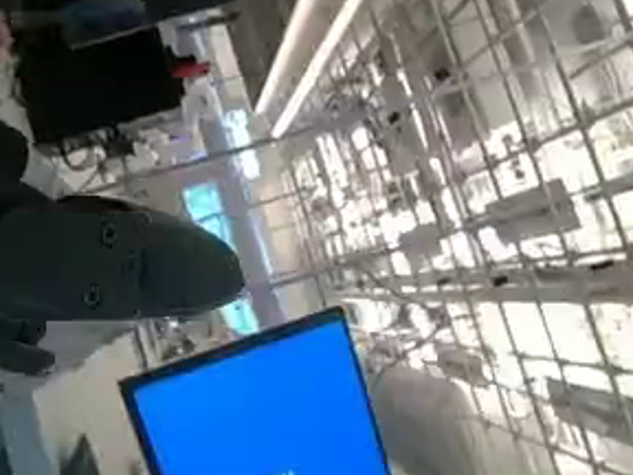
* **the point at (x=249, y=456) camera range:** 124.2 centimeters
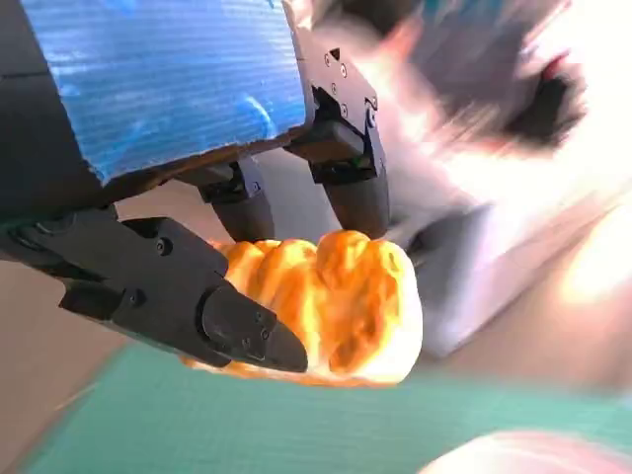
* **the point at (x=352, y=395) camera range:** 37.1 centimeters
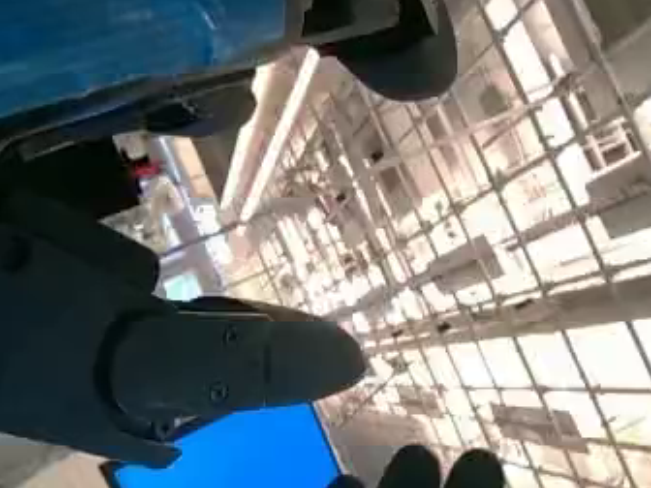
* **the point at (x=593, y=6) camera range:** 308.3 centimeters
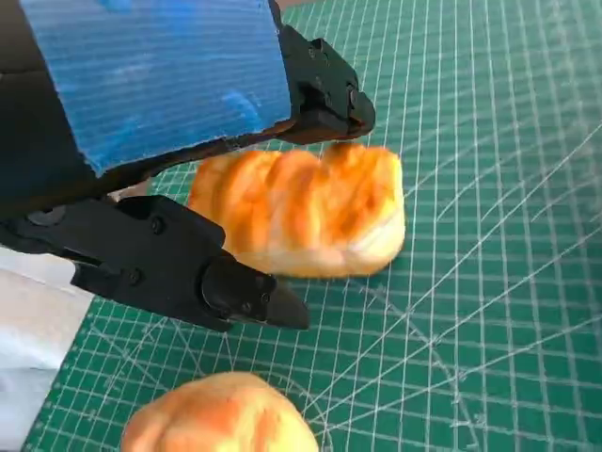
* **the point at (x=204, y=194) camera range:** 16.0 centimeters
